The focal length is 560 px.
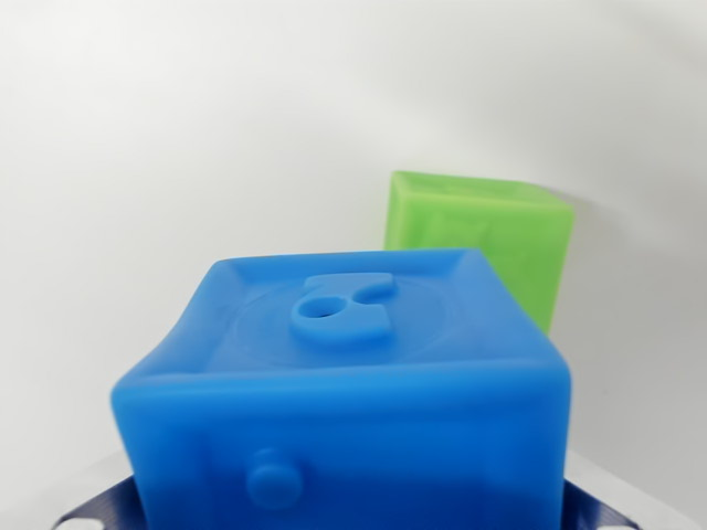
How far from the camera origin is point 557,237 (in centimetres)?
17.6

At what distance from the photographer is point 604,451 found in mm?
255

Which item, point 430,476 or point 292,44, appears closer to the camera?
point 430,476

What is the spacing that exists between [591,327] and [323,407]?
0.648 feet

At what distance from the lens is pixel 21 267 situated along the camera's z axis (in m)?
0.230

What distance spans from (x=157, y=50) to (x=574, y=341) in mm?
203

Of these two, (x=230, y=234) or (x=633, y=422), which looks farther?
(x=633, y=422)

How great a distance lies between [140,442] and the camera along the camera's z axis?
72mm

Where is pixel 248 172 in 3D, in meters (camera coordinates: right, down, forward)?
(-0.045, -0.037, 0.220)

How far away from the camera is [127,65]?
8.21 inches

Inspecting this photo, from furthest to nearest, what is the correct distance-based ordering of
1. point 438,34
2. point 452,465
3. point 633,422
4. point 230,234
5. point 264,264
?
point 633,422 → point 230,234 → point 438,34 → point 264,264 → point 452,465

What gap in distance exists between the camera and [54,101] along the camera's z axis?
0.212m

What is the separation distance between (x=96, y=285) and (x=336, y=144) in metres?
0.115

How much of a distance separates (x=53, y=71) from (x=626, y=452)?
0.286m

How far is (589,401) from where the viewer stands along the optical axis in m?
0.248

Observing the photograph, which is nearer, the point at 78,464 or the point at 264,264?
the point at 264,264

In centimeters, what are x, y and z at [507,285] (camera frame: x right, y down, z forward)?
(4.6, 0.6, 18.0)

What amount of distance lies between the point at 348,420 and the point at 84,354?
0.208m

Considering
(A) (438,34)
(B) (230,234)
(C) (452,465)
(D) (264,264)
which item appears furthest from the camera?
(B) (230,234)

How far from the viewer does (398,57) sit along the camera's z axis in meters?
0.209

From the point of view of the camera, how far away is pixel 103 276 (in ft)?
0.758

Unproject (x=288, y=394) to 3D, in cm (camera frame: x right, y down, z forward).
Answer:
(-0.9, 1.6, 6.9)

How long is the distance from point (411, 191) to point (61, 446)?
0.653 feet
